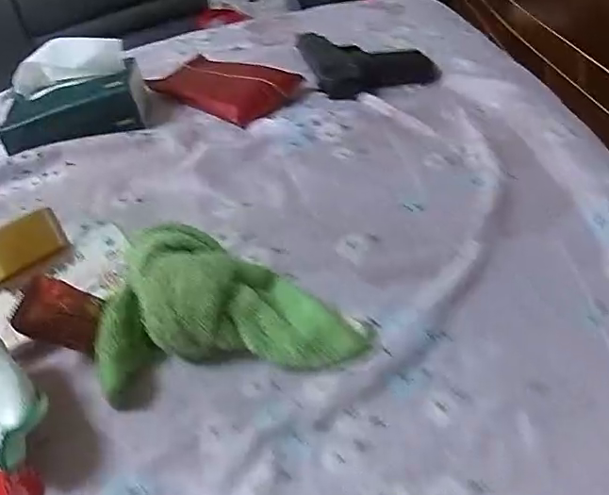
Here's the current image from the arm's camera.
more distant: the green cloth located at <203, 308> or the teal tissue box located at <75, 106> - the teal tissue box
the spot at <511, 349> depth value - 29 centimetres
the red pouch located at <231, 87> vs the spot at <333, 381> closest - the spot at <333, 381>
nearer to lens (the spot at <288, 365> / the spot at <71, 10>) - the spot at <288, 365>
measured depth of the spot at <206, 403> - 29 centimetres
